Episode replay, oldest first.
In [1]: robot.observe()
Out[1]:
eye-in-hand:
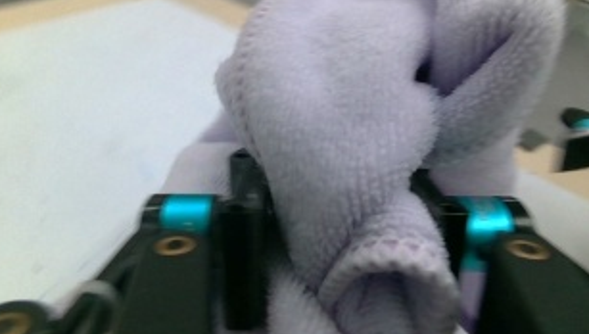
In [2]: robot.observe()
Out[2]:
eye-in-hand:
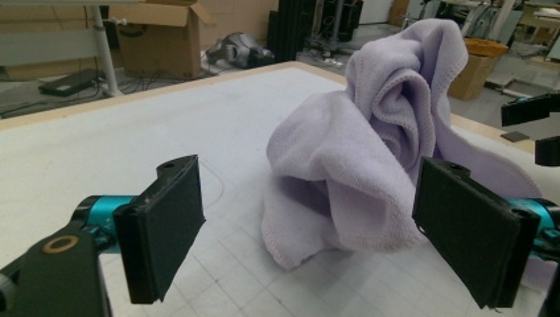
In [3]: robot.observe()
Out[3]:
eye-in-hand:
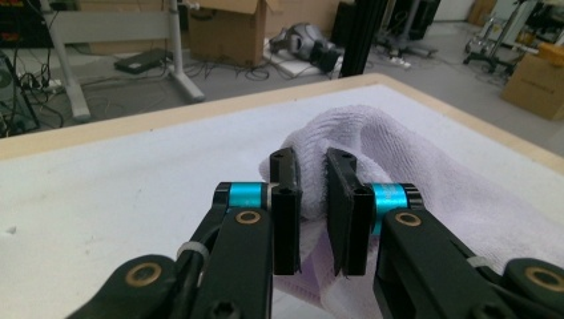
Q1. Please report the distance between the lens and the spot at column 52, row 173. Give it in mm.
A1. 249 millimetres

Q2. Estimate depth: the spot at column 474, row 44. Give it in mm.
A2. 3487 millimetres

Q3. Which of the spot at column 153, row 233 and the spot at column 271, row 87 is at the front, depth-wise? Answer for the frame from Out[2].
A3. the spot at column 153, row 233

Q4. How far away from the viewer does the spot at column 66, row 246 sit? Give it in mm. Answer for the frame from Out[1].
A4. 184 millimetres

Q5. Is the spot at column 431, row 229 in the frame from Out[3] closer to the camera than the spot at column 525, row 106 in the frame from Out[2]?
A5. yes

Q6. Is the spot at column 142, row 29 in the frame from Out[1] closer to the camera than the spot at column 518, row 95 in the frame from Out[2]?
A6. yes

